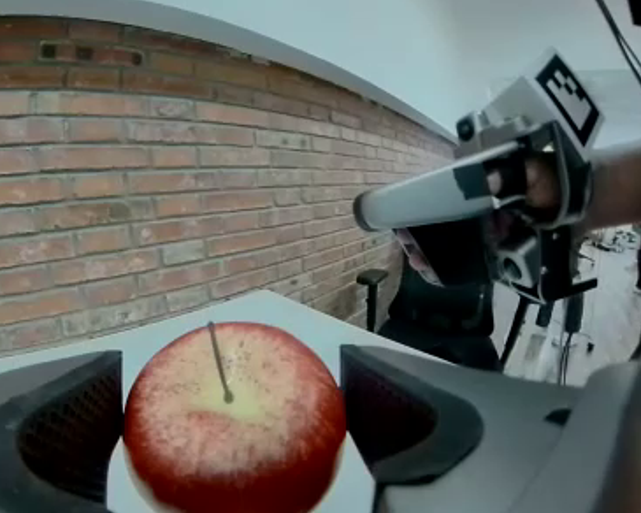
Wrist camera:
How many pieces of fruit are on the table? There is one piece of fruit.
The spot at pixel (181, 120) and the apple located at (234, 427): which is further from the camera? spot at pixel (181, 120)
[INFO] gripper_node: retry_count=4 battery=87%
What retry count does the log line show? 4 retries
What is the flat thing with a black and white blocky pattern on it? It is a square visual marker, like the tags cameras use for tracking.
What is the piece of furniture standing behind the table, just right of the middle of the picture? A black office chair.
